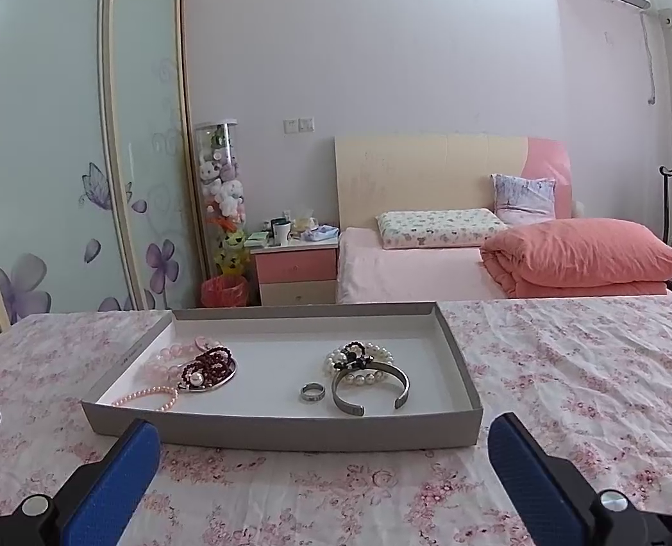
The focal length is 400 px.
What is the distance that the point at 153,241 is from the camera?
180.5cm

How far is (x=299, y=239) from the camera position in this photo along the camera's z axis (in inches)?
85.17

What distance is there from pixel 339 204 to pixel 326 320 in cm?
188.0

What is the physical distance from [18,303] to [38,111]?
644mm

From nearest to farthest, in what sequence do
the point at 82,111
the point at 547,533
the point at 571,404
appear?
the point at 547,533, the point at 571,404, the point at 82,111

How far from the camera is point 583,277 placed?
1095 millimetres

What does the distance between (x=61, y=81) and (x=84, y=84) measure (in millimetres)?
156

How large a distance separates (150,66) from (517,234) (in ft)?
6.267

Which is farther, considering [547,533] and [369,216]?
[369,216]

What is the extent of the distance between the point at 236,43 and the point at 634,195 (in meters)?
2.896

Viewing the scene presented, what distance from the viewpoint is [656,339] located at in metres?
0.372

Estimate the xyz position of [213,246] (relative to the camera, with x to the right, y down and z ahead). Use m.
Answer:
(-0.718, -0.163, 2.249)

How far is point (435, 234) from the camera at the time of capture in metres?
1.870

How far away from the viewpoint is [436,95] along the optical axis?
215.8 centimetres

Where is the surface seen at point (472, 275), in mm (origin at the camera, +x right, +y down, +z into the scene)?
(542, 5, 1507)

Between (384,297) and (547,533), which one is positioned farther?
(384,297)

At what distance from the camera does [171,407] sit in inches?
12.81

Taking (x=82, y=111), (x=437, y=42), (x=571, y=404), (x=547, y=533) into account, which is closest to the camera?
(x=547, y=533)

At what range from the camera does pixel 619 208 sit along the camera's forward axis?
229.0cm

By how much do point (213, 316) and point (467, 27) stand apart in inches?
95.28

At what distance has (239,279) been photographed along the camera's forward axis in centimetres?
220.2

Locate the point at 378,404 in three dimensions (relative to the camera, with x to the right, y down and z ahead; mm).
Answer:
(36, 111, 322)

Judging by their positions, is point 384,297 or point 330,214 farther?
point 330,214
